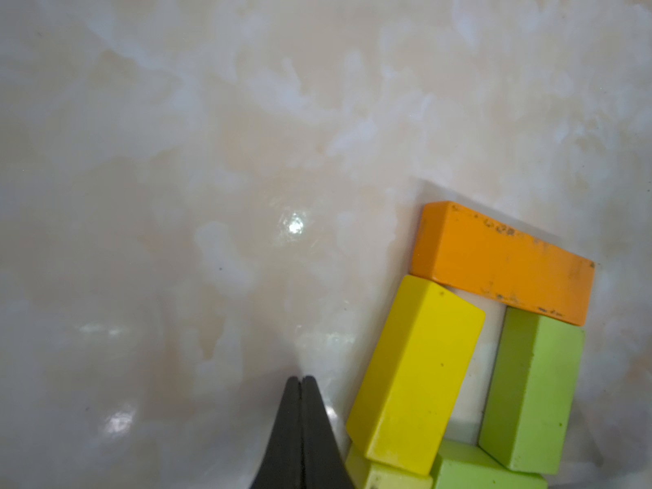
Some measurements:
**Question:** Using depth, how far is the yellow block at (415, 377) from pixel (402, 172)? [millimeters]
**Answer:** 72

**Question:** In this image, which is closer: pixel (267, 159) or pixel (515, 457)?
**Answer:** pixel (267, 159)

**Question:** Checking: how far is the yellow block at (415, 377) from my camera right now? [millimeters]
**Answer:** 99

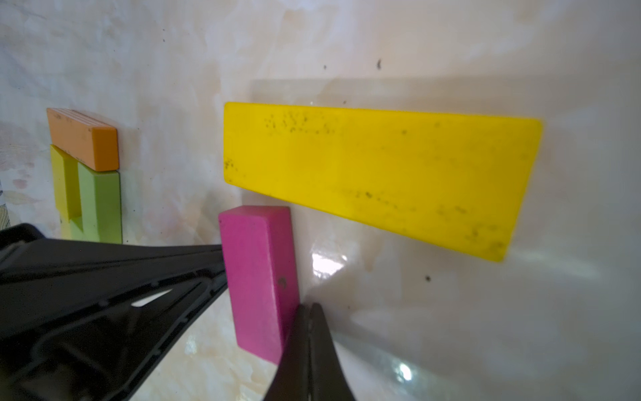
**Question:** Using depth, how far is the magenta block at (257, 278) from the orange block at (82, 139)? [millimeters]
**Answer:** 172

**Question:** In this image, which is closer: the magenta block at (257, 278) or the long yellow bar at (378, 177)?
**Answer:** long yellow bar

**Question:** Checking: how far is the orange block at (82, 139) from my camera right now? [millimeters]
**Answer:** 159

